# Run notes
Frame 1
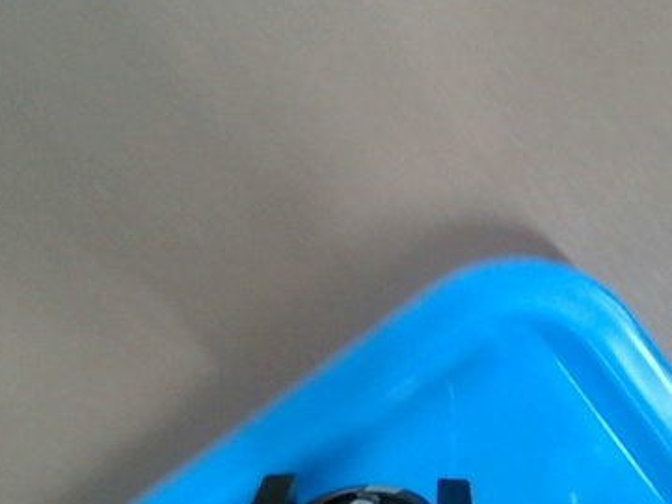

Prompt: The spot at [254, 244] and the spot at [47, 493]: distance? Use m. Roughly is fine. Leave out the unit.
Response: 0.11

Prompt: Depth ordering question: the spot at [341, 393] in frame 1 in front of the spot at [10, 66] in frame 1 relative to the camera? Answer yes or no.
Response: Yes

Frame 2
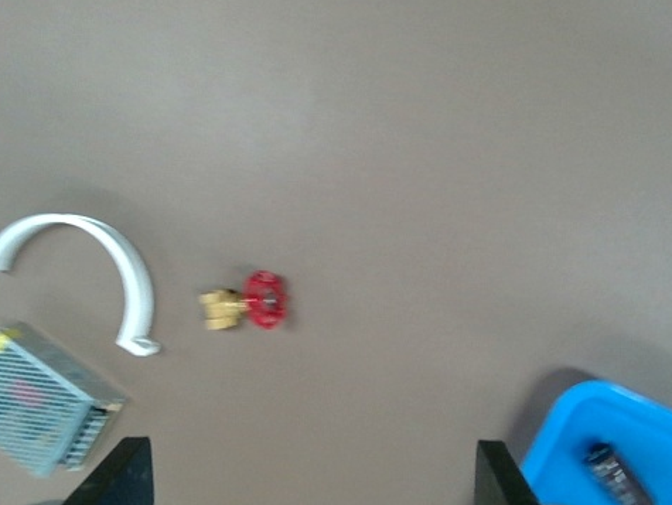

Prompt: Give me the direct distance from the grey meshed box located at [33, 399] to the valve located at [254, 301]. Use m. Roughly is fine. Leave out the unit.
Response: 0.24

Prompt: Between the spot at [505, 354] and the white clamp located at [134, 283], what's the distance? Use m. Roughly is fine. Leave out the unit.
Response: 0.34

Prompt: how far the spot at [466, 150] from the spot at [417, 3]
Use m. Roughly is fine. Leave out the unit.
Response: 0.13

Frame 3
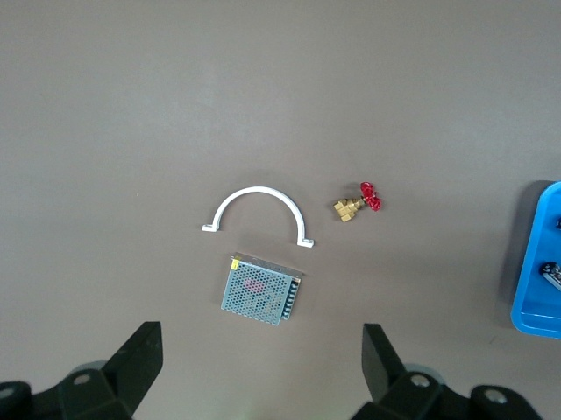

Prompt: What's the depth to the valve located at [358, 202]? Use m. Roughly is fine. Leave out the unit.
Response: 0.57

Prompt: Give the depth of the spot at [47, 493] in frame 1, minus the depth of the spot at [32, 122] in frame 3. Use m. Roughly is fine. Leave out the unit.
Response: -0.38

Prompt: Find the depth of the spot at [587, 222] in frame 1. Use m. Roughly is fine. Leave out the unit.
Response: 0.21

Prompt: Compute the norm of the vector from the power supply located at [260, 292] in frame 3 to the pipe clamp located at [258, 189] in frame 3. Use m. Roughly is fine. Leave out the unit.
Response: 0.18

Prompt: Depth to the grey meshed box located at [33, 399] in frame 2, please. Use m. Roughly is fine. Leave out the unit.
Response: 0.52

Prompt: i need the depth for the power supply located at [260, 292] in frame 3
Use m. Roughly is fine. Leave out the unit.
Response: 0.61

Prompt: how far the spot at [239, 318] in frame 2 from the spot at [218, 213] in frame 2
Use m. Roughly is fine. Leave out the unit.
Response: 0.10

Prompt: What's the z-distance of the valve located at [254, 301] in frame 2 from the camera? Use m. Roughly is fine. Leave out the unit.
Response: 0.47

